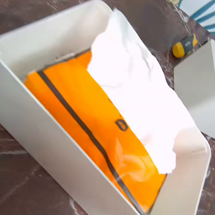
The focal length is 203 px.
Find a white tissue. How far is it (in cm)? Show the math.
Location: (136, 85)
Edge pixels: (117, 108), (164, 75)
Size in the image = sqrt((164 - 117)^2 + (108 - 75)^2) = 57 px
Real size: about 5.8 cm
Distance from the camera = focal length * real size / size in the image = 203 * 5.8 / 57 = 20.7 cm
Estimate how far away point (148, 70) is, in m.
0.199
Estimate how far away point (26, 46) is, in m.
0.165
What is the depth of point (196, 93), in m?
0.358
